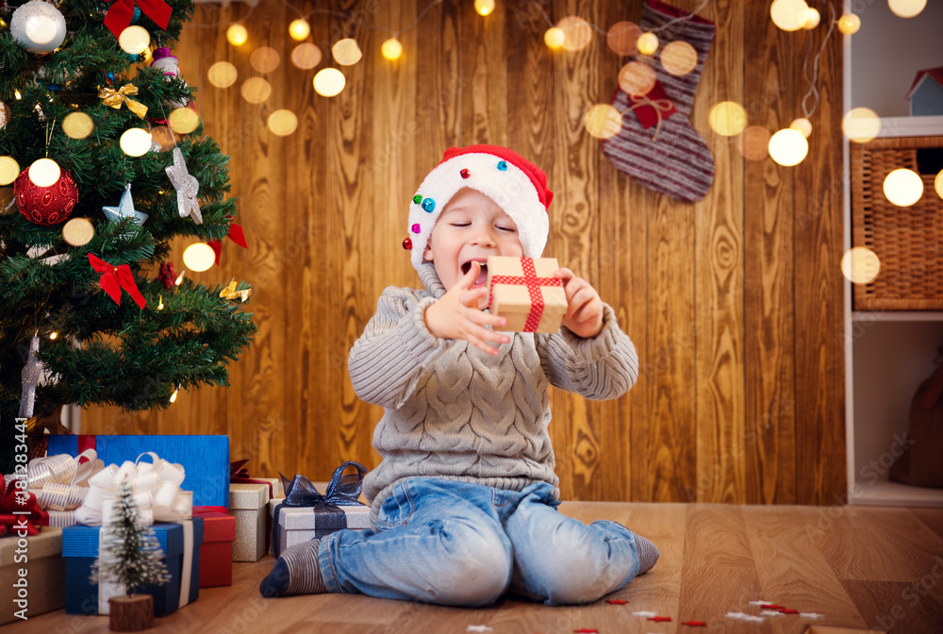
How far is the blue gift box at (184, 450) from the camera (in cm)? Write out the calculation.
Edges: (47, 454), (230, 454)
Actual size ≈ 32.8 cm
Size in the image = 230 - 47 = 183 px
Focal length ≈ 800 px
Distance from the camera = focal length × actual size / size in the image = 800 × 32.8 / 183 = 143.4 cm
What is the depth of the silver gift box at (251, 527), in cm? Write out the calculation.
Edges: (249, 483), (247, 561)
Actual size ≈ 14.4 cm
Size in the image = √((249 - 247)² + (561 - 483)²) = 78 px
Distance from the camera = focal length × actual size / size in the image = 800 × 14.4 / 78 = 147.7 cm
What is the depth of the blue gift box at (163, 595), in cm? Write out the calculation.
Edges: (65, 566), (199, 566)
Actual size ≈ 18.3 cm
Size in the image = 199 - 65 = 134 px
Distance from the camera = focal length × actual size / size in the image = 800 × 18.3 / 134 = 109.3 cm
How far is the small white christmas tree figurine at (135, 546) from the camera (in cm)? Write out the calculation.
Edges: (127, 480), (114, 631)
Actual size ≈ 19.4 cm
Size in the image = √((127 - 114)² + (631 - 480)²) = 152 px
Distance from the camera = focal length × actual size / size in the image = 800 × 19.4 / 152 = 102.1 cm
